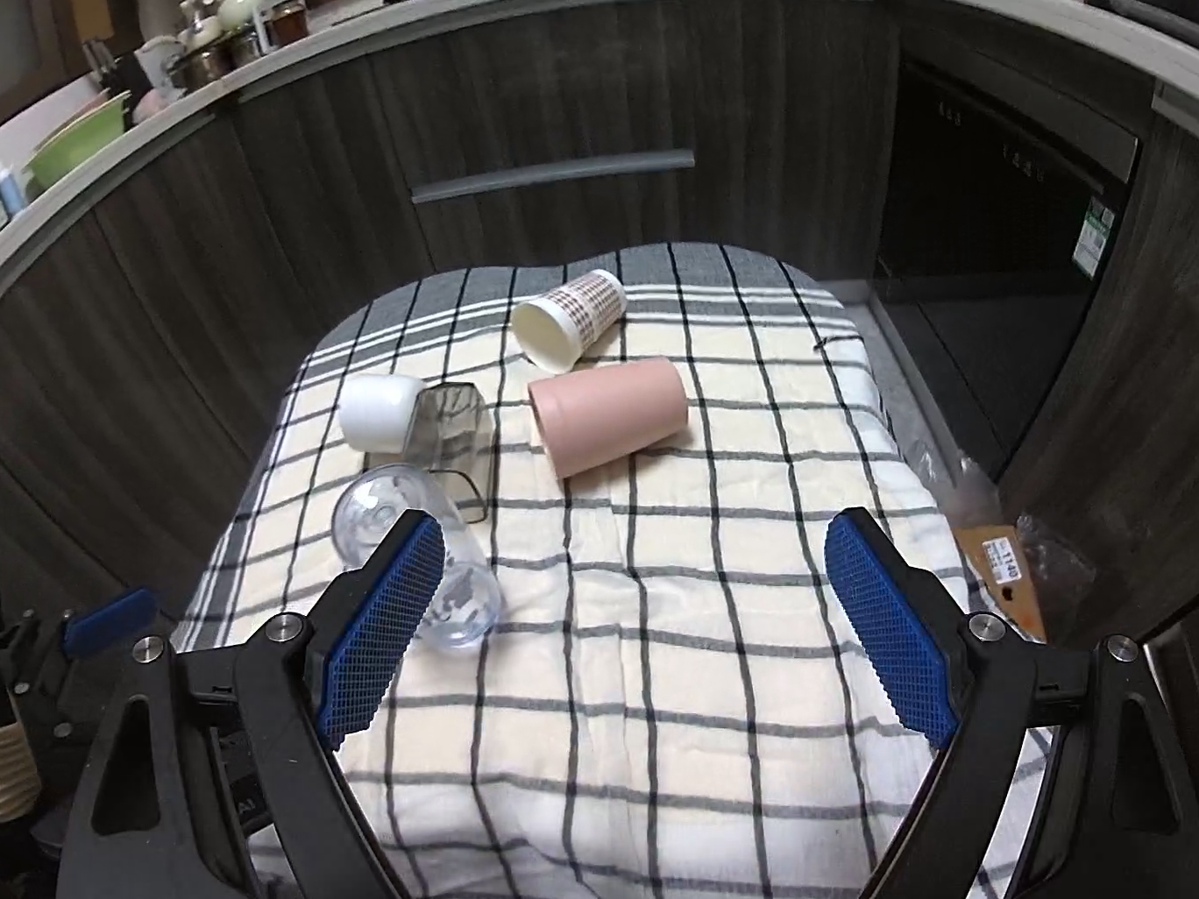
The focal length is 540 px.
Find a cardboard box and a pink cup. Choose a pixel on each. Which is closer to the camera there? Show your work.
Cardboard box: pixel (993, 552), depth: about 51.9 cm
Pink cup: pixel (604, 414), depth: about 37.2 cm
Depths: 37.2 < 51.9
Closer to the camera: pink cup
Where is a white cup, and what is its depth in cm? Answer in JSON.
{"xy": [374, 401], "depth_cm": 39.6}
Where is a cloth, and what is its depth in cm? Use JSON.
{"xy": [671, 718], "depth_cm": 26.4}
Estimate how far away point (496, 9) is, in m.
0.779
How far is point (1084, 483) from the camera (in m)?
0.475
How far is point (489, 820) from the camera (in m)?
0.221
